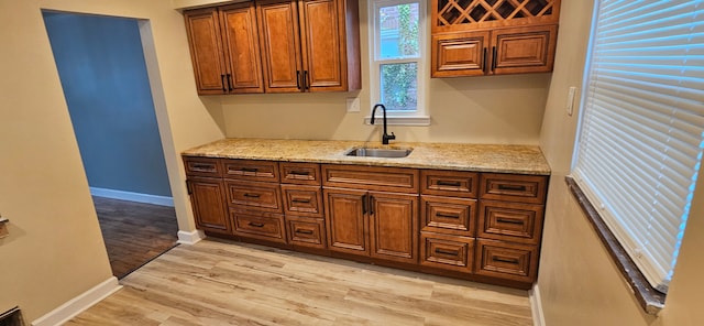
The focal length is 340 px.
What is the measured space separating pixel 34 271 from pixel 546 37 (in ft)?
11.1

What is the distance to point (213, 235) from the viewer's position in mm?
3227

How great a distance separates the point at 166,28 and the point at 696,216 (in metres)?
3.25

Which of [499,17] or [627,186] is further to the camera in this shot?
[499,17]

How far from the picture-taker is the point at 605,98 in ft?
3.85

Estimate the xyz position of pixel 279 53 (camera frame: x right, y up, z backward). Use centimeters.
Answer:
(-57, 87, -273)

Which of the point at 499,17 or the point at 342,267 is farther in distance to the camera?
the point at 342,267

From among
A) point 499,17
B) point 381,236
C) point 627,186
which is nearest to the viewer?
point 627,186

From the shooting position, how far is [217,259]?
286 cm

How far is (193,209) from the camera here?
313 centimetres

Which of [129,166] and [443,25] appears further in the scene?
[129,166]

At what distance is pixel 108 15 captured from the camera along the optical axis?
2.42m

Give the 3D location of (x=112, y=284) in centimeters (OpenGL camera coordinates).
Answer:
(-173, -88, -249)

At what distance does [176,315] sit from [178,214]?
1160 mm

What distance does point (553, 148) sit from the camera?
1925 millimetres

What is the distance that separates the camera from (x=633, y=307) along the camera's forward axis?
0.79 metres

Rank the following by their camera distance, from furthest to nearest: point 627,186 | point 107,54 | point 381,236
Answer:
point 107,54 > point 381,236 > point 627,186

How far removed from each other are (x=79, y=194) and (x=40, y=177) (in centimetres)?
25

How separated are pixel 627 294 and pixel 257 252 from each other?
2615mm

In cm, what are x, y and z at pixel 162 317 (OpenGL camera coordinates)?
(-121, -99, -220)

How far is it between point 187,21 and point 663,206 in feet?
10.7

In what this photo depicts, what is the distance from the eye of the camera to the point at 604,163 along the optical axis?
44.8 inches

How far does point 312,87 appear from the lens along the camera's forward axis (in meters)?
2.71
